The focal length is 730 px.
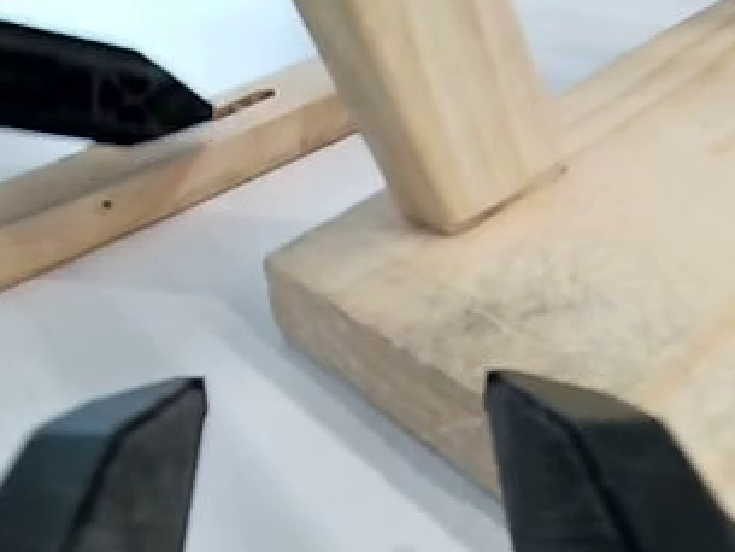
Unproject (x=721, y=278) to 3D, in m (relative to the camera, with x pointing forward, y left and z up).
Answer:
(0.137, -0.063, -0.001)

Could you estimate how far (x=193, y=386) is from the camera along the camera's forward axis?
9.8 centimetres

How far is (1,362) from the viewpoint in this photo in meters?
0.197

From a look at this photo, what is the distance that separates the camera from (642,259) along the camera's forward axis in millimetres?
145

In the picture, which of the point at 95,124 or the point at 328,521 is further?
the point at 95,124

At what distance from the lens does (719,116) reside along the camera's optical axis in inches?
7.25

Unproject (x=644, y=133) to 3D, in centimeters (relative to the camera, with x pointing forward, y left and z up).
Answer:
(18.4, -6.5, 3.3)

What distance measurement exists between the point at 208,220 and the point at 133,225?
0.026 meters

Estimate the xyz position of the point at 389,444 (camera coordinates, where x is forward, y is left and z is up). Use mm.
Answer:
(148, -5, -35)

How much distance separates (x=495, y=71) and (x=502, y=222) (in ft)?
0.101

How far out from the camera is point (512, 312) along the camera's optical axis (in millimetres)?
140

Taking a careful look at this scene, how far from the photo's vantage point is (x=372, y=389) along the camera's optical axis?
0.506ft

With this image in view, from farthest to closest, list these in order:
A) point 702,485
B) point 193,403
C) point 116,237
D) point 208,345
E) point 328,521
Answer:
point 116,237 → point 208,345 → point 328,521 → point 193,403 → point 702,485

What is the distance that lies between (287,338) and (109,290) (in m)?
0.073

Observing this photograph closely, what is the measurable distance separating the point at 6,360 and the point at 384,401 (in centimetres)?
11.4

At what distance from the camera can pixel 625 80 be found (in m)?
0.209

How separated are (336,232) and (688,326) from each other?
7.9 centimetres

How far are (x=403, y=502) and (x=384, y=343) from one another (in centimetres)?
3.1

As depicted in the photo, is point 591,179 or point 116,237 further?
point 116,237

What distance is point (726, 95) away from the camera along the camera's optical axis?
192 millimetres

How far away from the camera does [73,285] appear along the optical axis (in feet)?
0.740

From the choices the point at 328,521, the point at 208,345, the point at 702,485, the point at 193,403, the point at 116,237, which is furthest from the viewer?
the point at 116,237

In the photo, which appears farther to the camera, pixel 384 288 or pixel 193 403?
pixel 384 288
